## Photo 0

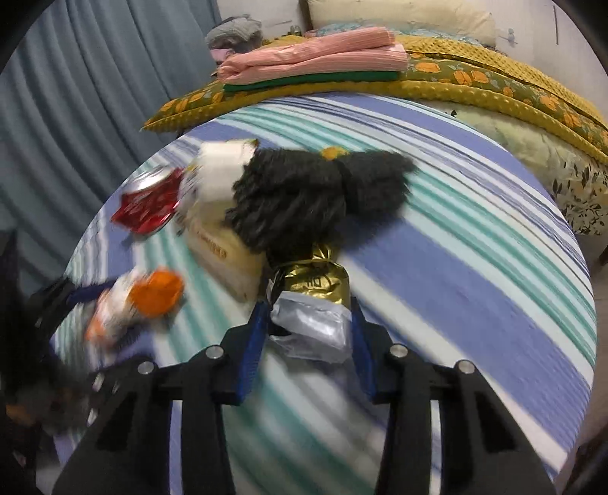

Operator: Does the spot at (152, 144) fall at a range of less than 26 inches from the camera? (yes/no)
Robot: no
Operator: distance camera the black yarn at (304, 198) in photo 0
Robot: It's about 4.7 inches away.
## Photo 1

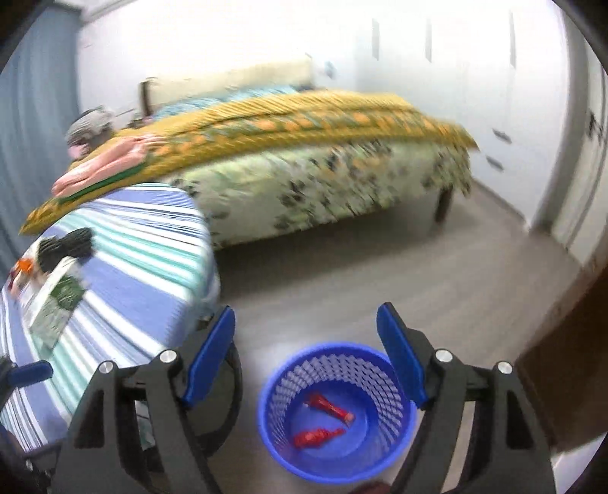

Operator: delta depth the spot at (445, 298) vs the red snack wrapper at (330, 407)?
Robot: The spot at (445, 298) is farther by 10.5 inches.
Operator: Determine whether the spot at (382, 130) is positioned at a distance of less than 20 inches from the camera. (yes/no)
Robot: no
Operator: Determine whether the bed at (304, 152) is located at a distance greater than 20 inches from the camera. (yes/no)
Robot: yes
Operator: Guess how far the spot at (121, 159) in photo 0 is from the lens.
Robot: Its depth is about 37.9 inches.
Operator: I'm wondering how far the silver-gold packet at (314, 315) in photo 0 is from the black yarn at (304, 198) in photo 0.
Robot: Approximately 2.3 inches.
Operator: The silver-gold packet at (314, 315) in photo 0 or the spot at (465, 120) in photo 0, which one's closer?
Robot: The silver-gold packet at (314, 315) in photo 0, by the look of it.
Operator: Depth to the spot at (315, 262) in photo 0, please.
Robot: Depth: 4.8 inches.
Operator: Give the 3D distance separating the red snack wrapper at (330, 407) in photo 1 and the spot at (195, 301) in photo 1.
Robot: Around 17.1 inches, point to point.
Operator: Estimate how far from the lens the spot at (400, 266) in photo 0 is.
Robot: Around 5.6 inches.
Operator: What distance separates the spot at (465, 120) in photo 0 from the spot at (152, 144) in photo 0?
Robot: About 60.9 inches apart.
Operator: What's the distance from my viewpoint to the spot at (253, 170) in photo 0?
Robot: Approximately 4.5 inches.
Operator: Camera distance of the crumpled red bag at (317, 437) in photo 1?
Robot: I'd say 16.3 inches.
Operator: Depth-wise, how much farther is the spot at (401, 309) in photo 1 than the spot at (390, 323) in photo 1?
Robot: The gap is 24.3 inches.
